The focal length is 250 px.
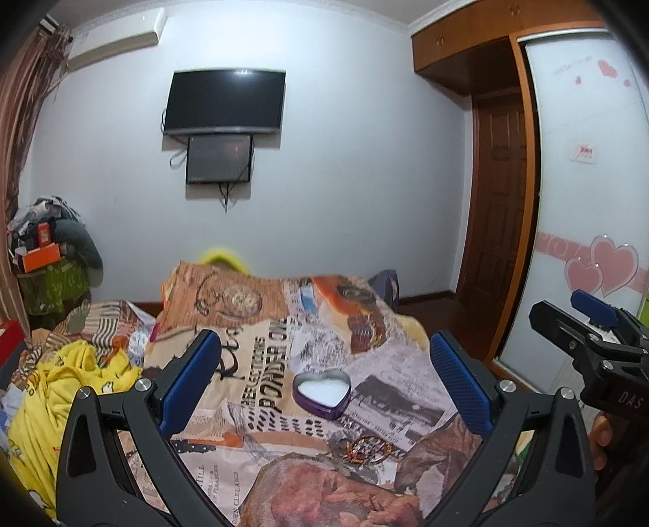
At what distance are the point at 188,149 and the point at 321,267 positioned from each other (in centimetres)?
118.5

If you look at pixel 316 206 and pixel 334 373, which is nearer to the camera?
pixel 334 373

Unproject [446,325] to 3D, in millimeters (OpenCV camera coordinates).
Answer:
(985, 520, 1808)

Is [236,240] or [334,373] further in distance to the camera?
[236,240]

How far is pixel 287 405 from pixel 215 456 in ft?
0.55

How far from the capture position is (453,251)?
7.135 ft

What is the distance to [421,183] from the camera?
1.85m

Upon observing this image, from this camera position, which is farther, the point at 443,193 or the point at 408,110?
the point at 443,193

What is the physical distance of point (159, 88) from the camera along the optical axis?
1.03 meters

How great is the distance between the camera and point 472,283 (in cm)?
199.0

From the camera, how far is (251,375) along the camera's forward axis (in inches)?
16.42

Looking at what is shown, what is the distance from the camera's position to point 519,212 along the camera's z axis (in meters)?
1.47

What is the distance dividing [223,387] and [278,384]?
3.89 inches

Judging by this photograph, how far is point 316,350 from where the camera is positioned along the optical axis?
1.701 feet

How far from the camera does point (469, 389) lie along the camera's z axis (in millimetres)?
70

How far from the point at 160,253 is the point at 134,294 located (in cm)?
37.9

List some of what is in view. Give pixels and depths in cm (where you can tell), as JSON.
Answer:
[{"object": "jewelry", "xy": [365, 448], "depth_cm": 27.6}, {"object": "heart-shaped purple tin", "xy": [321, 393], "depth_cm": 37.9}, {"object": "yellow garment", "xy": [77, 377]}, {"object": "newspaper-print blanket", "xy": [260, 365], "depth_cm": 44.7}]

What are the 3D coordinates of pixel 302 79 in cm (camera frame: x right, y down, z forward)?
(-15.3, -121.5, 133.7)
